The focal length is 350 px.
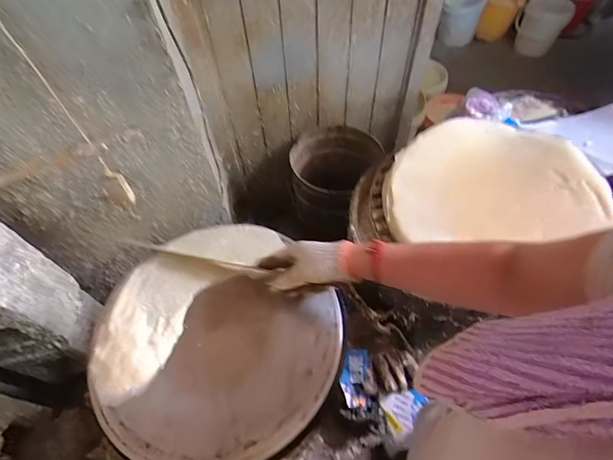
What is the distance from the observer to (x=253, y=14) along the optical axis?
843 millimetres

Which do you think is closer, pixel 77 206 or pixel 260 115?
pixel 77 206

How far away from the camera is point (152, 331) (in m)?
0.529

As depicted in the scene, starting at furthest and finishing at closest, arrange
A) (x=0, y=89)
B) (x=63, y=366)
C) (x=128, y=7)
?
(x=63, y=366) > (x=0, y=89) > (x=128, y=7)

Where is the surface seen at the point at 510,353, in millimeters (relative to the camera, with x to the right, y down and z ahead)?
(132, 80, 225)

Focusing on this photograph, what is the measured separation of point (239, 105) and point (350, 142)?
0.386m

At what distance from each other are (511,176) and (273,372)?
1.846 feet

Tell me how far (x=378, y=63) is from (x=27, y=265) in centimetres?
113.4

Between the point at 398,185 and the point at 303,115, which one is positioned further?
the point at 303,115

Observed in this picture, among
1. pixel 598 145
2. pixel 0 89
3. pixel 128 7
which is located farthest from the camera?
pixel 598 145

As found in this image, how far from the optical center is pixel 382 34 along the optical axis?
102.0 cm

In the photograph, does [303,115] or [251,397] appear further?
[303,115]

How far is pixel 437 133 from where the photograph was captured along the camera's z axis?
26.60 inches

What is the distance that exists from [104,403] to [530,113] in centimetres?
115.5

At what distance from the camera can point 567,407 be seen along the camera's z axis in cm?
17.4

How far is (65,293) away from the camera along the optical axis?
3.157 feet

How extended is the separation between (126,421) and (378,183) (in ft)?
1.863

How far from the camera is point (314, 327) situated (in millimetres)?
528

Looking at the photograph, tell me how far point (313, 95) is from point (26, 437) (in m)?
1.132

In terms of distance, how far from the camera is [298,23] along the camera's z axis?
0.898 meters

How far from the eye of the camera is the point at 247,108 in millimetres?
1061

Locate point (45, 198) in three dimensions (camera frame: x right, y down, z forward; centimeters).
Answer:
(-66.8, -8.0, 89.1)

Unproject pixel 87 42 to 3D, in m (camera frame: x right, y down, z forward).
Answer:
(-0.393, -0.337, 0.625)
